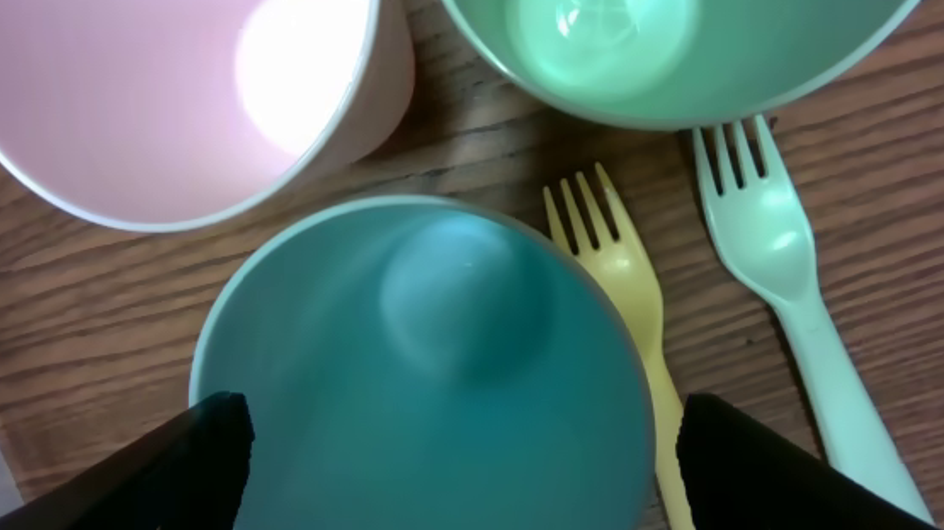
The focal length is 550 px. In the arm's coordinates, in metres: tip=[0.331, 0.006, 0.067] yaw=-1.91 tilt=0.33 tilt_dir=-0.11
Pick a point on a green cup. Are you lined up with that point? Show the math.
Green cup: at (684, 5)
Where the gripper would land: (474, 316)
Error right in the picture ≈ 0.059 m
Error up in the picture ≈ 0.090 m
Picture right, in the arm's axes = (cos(yaw), sin(yaw)) = (cos(-1.91), sin(-1.91)) = (-0.333, -0.943)
Picture up, in the arm's axes = (-sin(yaw), cos(yaw)) = (0.943, -0.333)
Move = error right * picture right + error up * picture up = 0.059 * (-0.333, -0.943) + 0.090 * (0.943, -0.333) = (0.065, -0.086) m
New position = tip + move = (0.331, 0.006) + (0.065, -0.086) = (0.396, -0.080) m
Length of the move = sqrt(0.065^2 + (-0.086)^2) = 0.108 m
Lined up (within 0.02 m)? 0.108 >= 0.02, so no
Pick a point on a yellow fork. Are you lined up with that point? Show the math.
Yellow fork: at (628, 274)
Where the gripper would land: (474, 316)
Error right in the picture ≈ 0.045 m
Error up in the picture ≈ 0.014 m
Picture right, in the arm's axes = (cos(yaw), sin(yaw)) = (cos(-1.91), sin(-1.91)) = (-0.333, -0.943)
Picture up, in the arm's axes = (-sin(yaw), cos(yaw)) = (0.943, -0.333)
Move = error right * picture right + error up * picture up = 0.045 * (-0.333, -0.943) + 0.014 * (0.943, -0.333) = (-0.002, -0.047) m
New position = tip + move = (0.331, 0.006) + (-0.002, -0.047) = (0.329, -0.041) m
Length of the move = sqrt((-0.002)^2 + (-0.047)^2) = 0.047 m
Lined up (within 0.02 m)? 0.047 >= 0.02, so no
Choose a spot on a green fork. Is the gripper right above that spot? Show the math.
Green fork: at (776, 287)
Where the gripper would land: (474, 316)
Error right in the picture ≈ 0.084 m
Error up in the picture ≈ 0.012 m
Picture right, in the arm's axes = (cos(yaw), sin(yaw)) = (cos(-1.91), sin(-1.91)) = (-0.333, -0.943)
Picture up, in the arm's axes = (-sin(yaw), cos(yaw)) = (0.943, -0.333)
Move = error right * picture right + error up * picture up = 0.084 * (-0.333, -0.943) + 0.012 * (0.943, -0.333) = (-0.017, -0.083) m
New position = tip + move = (0.331, 0.006) + (-0.017, -0.083) = (0.314, -0.077) m
Length of the move = sqrt((-0.017)^2 + (-0.083)^2) = 0.085 m
Lined up (within 0.02 m)? 0.085 >= 0.02, so no
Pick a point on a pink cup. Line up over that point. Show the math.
Pink cup: at (147, 58)
Where the gripper would land: (474, 316)
Error right in the picture ≈ -0.074 m
Error up in the picture ≈ 0.069 m
Picture right, in the arm's axes = (cos(yaw), sin(yaw)) = (cos(-1.91), sin(-1.91)) = (-0.333, -0.943)
Picture up, in the arm's axes = (-sin(yaw), cos(yaw)) = (0.943, -0.333)
Move = error right * picture right + error up * picture up = -0.074 * (-0.333, -0.943) + 0.069 * (0.943, -0.333) = (0.090, 0.047) m
New position = tip + move = (0.331, 0.006) + (0.090, 0.047) = (0.421, 0.053) m
Length of the move = sqrt(0.090^2 + 0.047^2) = 0.102 m
Already lined up (within 0.02 m)? 0.102 >= 0.02, so no
